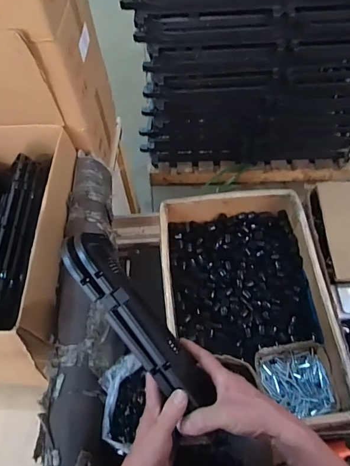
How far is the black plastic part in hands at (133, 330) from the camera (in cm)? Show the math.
Edge pixels: (75, 236), (203, 407)
Actual size ≈ 33.4 cm
Apparent size = √((203 - 75)² + (407 - 236)²) = 214 px
Focal length ≈ 380 px
Distance from the camera = focal length × actual size / apparent size = 380 × 33.4 / 214 = 59.3 cm
